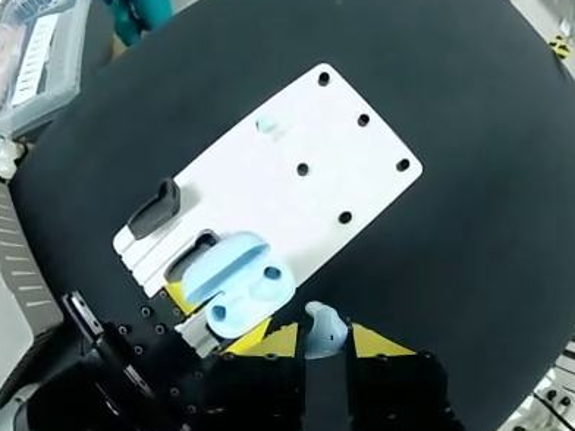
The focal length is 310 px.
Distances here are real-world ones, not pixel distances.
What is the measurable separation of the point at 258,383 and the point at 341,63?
0.324 m

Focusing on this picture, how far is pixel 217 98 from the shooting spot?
30.9 cm

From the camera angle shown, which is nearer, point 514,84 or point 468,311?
point 468,311

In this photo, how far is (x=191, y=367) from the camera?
15.8cm

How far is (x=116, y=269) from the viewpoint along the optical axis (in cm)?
29.7

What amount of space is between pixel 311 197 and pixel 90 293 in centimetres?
27.3

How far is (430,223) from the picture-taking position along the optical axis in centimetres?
29.6

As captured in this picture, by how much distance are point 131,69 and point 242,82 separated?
0.150 metres

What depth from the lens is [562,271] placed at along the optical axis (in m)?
0.292

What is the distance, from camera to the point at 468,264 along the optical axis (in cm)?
29.3

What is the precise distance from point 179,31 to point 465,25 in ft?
1.255

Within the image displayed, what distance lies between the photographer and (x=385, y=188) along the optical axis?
0.292 metres

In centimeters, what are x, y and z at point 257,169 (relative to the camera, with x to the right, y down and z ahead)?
(-2.9, -4.4, 29.4)

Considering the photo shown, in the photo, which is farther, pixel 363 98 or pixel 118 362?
pixel 363 98

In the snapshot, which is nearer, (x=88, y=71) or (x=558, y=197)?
(x=558, y=197)

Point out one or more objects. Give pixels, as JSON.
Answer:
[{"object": "small pale-blue earbud", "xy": [323, 327]}]

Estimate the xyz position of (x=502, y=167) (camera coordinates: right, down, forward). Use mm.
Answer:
(254, -57, 301)

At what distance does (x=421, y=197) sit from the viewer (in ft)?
0.979
